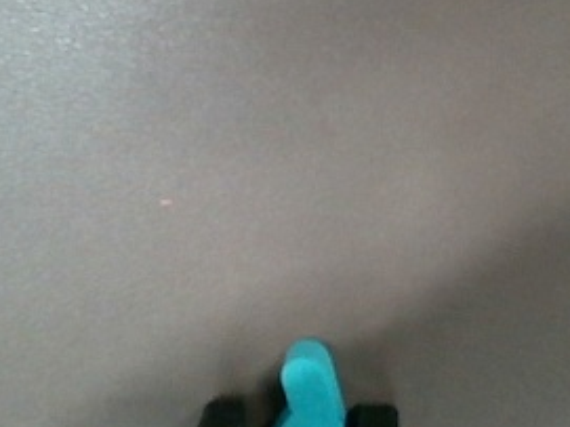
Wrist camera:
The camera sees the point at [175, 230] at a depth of 0.15 m.
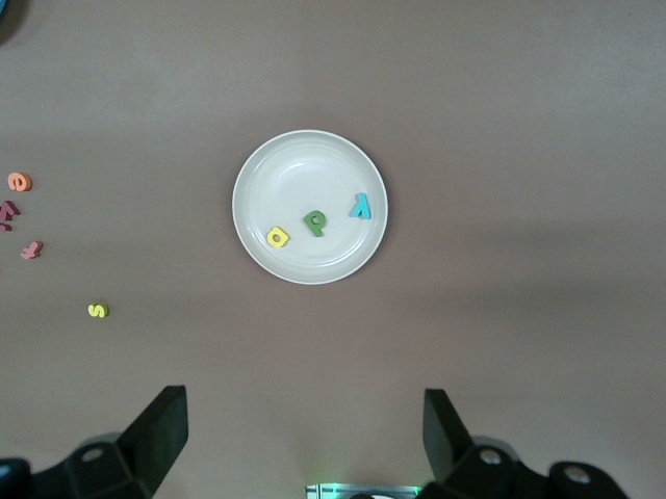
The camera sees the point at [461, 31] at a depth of 0.47 m.
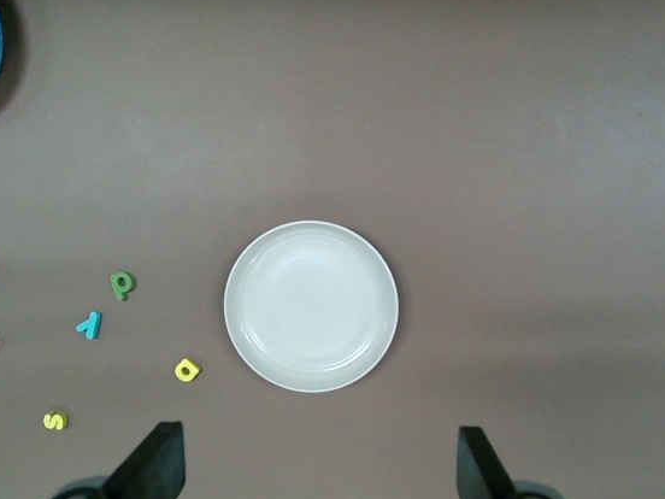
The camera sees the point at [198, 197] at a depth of 0.56 m.
